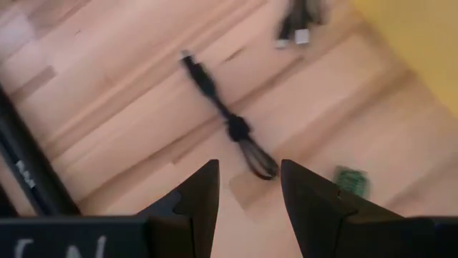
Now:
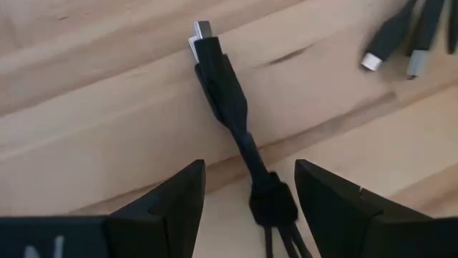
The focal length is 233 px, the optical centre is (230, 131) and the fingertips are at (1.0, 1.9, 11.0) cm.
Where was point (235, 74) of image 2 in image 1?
[209, 71]
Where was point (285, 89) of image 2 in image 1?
[238, 71]
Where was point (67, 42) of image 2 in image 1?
[131, 78]
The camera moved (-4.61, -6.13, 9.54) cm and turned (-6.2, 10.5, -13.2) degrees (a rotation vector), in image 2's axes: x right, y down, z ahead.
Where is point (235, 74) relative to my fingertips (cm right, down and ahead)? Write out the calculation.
Same point in image 1: (209, 71)
Lens distortion: small
Without the rotation = (209, 71) rotated by (6.2, -10.5, 13.2) degrees = (182, 33)
Shift in x = 182 - 235 = -53 px
Pixels from centre = 182 - 230 = -48 px
Depth = (focal length * move right - pixels from centre * move ahead) / shift = (233 * (-4.61) - (-48) * 9.54) / (-53) = (-1074.13 - (-457.92)) / (-53) = -616.21 / (-53) = 11.6 cm
Right of the camera = (x - centre x) * depth / focal length = (235 - 230) * 11.6 / 233 = 0.2 cm
Down from the camera = (y - centre y) * depth / focal length = (74 - 131) * 11.6 / 233 = -2.8 cm
From the fingertips = (right, down, depth) - fingertips = (0.2, -2.8, 11.6) - (1.0, 1.9, 11.0) = (-0.8, -4.7, 0.6) cm
Would closing now pinch that exact spot? no
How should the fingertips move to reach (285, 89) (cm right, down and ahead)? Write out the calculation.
Same point in image 1: (238, 71)
Lens distortion: small
Without the rotation = (238, 71) rotated by (6.2, -10.5, 13.2) degrees = (212, 42)
Shift in x = 212 - 285 = -73 px
Pixels from centre = 212 - 230 = -18 px
Depth = (focal length * move right - pixels from centre * move ahead) / shift = (233 * (-4.61) - (-18) * 9.54) / (-73) = (-1074.13 - (-171.72)) / (-73) = -902.41 / (-73) = 12.4 cm
Right of the camera = (x - centre x) * depth / focal length = (285 - 230) * 12.4 / 233 = 2.9 cm
Down from the camera = (y - centre y) * depth / focal length = (89 - 131) * 12.4 / 233 = -2.2 cm
From the fingertips = (right, down, depth) - fingertips = (2.9, -2.2, 12.4) - (1.0, 1.9, 11.0) = (1.9, -4.1, 1.4) cm
Would closing now pinch that exact spot? no
